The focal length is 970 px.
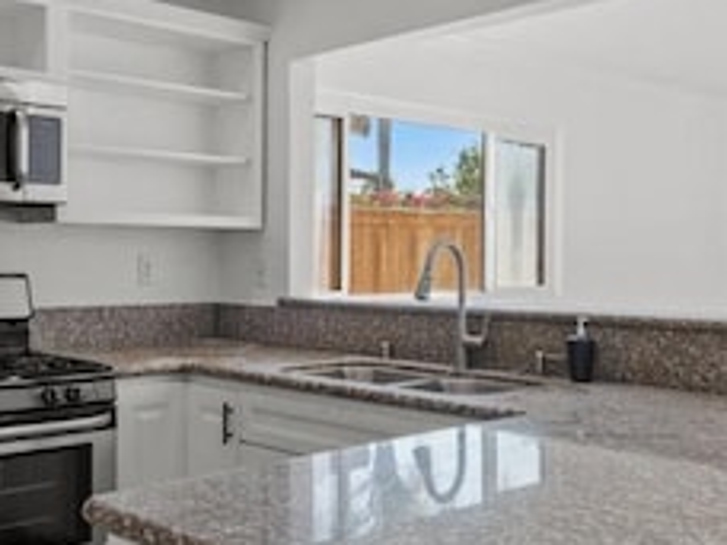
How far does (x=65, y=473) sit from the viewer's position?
114 inches

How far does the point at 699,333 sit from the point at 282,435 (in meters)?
1.23

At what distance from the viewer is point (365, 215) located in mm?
4886

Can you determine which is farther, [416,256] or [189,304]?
[416,256]

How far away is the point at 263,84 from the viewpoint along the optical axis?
400 centimetres

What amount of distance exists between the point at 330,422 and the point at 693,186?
525 cm

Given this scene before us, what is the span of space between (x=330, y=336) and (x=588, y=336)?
3.59ft

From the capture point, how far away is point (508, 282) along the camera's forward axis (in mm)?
5766

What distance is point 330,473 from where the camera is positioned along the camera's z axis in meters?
1.53

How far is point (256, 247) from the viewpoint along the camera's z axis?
4058mm

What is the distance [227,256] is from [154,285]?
0.37 m

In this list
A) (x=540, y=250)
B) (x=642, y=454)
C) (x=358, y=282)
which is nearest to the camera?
(x=642, y=454)

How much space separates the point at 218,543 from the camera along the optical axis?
3.73ft

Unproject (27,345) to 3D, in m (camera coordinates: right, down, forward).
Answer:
(-1.25, 0.27, 3.47)

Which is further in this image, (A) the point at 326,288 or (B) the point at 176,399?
(A) the point at 326,288

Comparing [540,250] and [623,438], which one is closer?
[623,438]

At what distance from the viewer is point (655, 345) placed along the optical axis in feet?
9.37

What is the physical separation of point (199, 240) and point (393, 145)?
1.30m

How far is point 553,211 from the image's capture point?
6.01 meters

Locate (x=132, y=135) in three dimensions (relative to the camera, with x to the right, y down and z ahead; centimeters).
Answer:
(-94, -55, 383)

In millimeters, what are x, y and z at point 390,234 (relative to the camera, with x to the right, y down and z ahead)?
(117, -193, 5062)

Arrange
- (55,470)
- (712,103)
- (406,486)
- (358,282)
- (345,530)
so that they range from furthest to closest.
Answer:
1. (712,103)
2. (358,282)
3. (55,470)
4. (406,486)
5. (345,530)

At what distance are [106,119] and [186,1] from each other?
699 millimetres
